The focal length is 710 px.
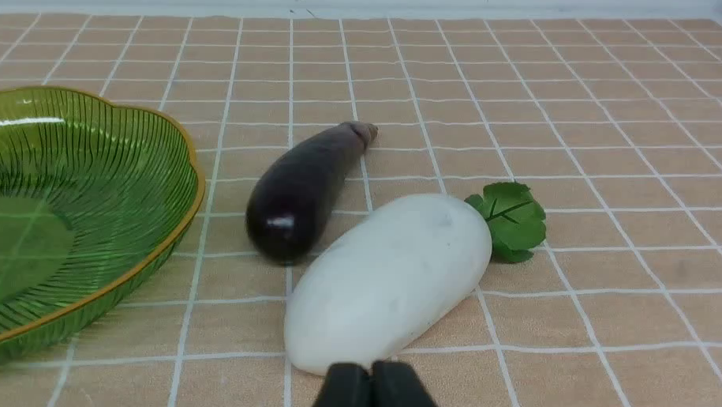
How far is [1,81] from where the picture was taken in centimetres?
54.9

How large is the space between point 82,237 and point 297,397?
6.46 inches

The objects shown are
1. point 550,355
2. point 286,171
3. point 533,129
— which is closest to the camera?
point 550,355

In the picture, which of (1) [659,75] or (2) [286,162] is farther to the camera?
(1) [659,75]

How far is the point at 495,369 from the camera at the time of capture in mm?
314

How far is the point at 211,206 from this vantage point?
414 mm

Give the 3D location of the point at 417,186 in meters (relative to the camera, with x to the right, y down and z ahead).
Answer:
(0.035, -0.011, 0.444)

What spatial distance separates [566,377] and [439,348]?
0.056 m

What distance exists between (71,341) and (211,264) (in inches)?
3.11

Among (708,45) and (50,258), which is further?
(708,45)

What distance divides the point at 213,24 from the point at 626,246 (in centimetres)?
44.3

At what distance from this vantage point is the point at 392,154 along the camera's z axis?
18.79 inches

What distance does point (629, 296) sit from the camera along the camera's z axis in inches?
14.27

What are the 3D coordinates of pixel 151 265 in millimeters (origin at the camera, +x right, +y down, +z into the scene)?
(-93, 27, 316)

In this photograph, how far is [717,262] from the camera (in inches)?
15.37

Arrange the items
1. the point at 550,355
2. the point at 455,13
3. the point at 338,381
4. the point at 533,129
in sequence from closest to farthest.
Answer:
the point at 338,381 → the point at 550,355 → the point at 533,129 → the point at 455,13

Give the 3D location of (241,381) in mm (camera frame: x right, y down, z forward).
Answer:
(-51, 76, 302)

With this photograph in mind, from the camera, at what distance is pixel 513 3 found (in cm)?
73.4

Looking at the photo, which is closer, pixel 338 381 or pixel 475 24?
pixel 338 381

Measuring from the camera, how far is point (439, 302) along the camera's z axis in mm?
311

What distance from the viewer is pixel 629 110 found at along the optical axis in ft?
1.818

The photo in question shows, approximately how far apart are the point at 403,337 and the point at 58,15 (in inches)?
21.36

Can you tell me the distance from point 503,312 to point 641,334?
63 mm
